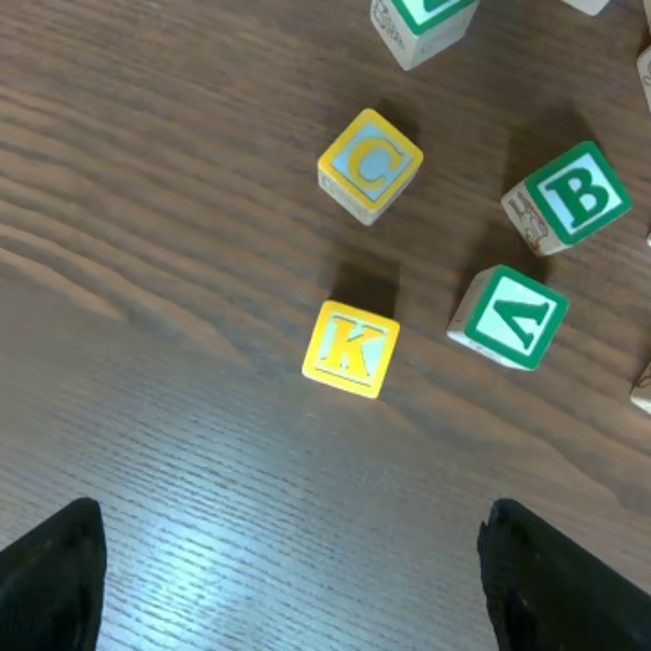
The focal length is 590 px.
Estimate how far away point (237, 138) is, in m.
0.254
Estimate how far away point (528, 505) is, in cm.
24.4
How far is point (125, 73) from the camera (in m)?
0.258
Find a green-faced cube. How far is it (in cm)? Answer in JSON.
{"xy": [566, 201], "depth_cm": 21.6}
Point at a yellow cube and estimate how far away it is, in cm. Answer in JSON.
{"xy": [369, 163], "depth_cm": 22.0}
